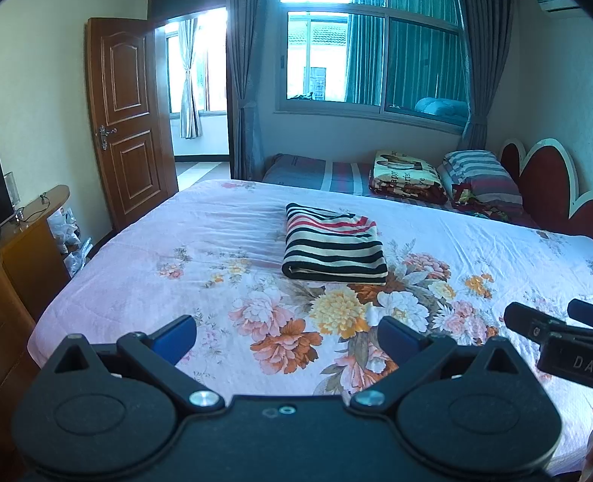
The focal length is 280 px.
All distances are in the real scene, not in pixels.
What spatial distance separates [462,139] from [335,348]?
7.531ft

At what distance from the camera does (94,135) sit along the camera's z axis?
5.435ft

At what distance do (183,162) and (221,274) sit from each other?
3.81 meters

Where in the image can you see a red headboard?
(541, 184)

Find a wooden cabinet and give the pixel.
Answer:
[27,240]

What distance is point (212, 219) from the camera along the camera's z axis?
2.508 ft

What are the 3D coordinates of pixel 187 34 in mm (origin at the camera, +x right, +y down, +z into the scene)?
(-1559, -3064, 3058)

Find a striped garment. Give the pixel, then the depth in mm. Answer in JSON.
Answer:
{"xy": [333, 248], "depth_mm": 605}

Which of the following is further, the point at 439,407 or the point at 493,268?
the point at 493,268

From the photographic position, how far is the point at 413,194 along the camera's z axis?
1.63 m

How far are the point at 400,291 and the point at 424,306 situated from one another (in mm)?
61

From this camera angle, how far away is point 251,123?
6.933ft

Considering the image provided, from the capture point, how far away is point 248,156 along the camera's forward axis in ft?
7.30

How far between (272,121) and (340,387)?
2.21 metres

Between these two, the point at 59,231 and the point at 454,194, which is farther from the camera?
the point at 454,194

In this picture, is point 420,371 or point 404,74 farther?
point 404,74

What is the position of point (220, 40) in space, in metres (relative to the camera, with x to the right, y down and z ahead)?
(-1.060, -2.903, 3.188)

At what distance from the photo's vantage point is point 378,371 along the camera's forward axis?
0.39 m

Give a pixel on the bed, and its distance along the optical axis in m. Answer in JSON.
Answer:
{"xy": [144, 267], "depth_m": 0.559}

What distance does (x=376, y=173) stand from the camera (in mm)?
1706

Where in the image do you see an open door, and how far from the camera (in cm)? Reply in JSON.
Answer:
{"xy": [129, 119], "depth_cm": 192.1}

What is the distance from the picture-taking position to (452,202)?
1.62 meters
